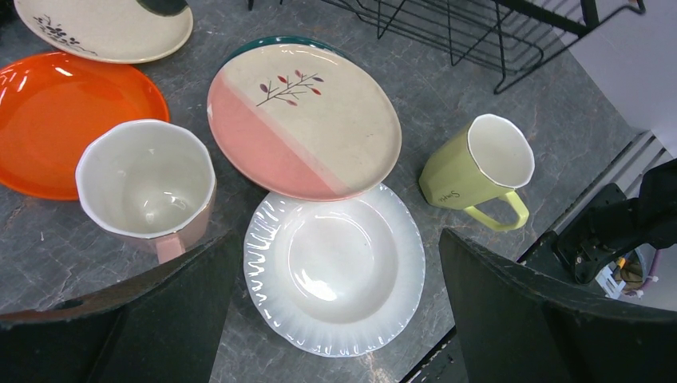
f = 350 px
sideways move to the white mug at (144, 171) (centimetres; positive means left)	16
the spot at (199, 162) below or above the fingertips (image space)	above
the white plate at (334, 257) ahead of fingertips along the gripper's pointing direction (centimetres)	10
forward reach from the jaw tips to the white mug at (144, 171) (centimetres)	11
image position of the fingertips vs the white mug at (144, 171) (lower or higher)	lower
